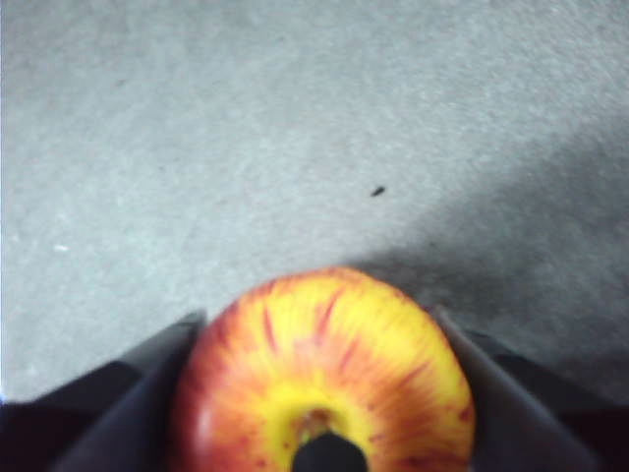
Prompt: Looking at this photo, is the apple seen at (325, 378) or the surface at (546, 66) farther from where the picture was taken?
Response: The surface at (546, 66) is the farther one.

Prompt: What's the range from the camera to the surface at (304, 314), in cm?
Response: It's roughly 8.7 centimetres from the lens.

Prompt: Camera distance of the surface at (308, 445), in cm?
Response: I'd say 7.3 centimetres.

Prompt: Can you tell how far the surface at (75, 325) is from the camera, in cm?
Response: Approximately 15.2 centimetres.

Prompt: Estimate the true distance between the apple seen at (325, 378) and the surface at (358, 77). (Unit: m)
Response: 0.103 metres

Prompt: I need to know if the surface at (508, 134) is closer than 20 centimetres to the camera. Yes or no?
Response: yes

